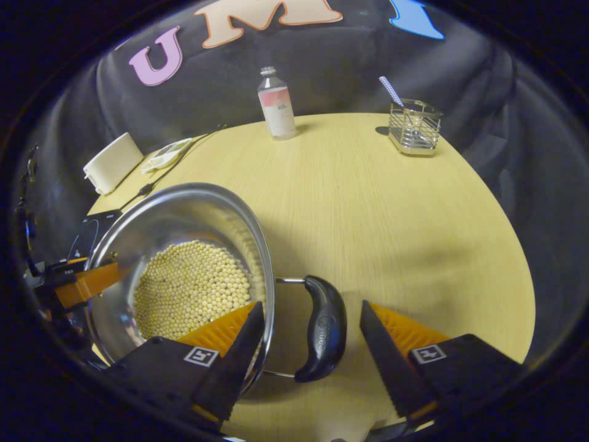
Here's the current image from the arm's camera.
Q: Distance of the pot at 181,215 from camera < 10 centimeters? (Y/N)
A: N
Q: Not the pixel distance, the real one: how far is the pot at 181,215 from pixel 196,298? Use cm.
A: 11
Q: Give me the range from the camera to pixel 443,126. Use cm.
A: 42
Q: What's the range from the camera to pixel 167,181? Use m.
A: 0.38
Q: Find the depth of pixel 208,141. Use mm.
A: 488
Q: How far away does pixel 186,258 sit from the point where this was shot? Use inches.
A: 8
